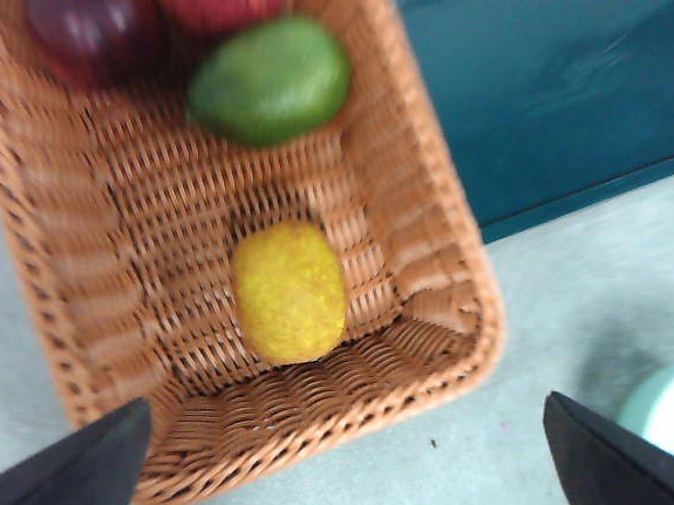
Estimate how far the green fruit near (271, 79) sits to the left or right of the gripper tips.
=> Left: 38 millimetres
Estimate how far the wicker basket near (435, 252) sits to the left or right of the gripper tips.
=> Right: 42 millimetres
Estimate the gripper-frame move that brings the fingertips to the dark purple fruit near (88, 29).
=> Left: 117 millimetres; up: 93 millimetres; forward: 156 millimetres
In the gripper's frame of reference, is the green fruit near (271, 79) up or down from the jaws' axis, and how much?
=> Up: 73 millimetres
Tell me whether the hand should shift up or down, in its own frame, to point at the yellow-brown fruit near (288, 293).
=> Down
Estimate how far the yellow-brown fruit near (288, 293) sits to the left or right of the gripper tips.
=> Left: 29 millimetres
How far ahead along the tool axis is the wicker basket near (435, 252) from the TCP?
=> 151 millimetres
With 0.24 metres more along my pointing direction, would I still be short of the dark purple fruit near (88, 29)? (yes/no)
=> No
